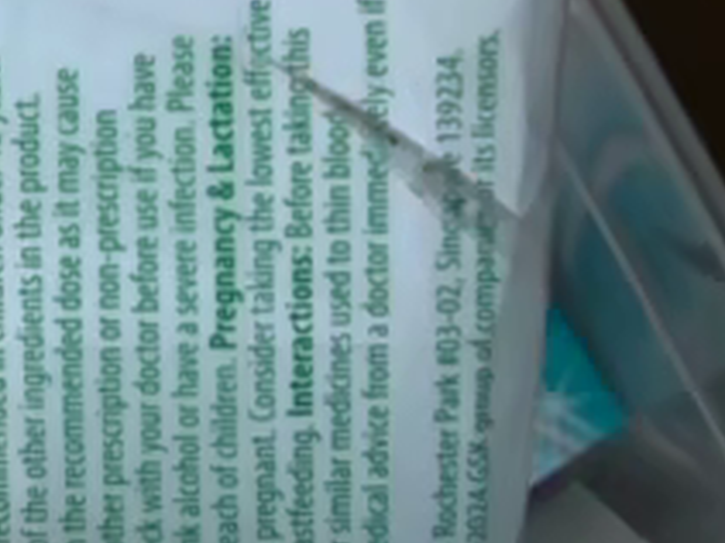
### From where this photo was taken, how far away is point 249,372?
66 mm.

### Give me the difference in range between point 702,328 and point 245,32, the first being farther.
Roughly 204 mm.

### What depth does the camera see point 84,345 at?
I'd say 65 mm.

### I need to know which is nearer the camera, point 197,451 or point 589,537.
Going with point 197,451.

### Tell me the distance from the viewpoint to point 424,84.
It's about 65 mm away.

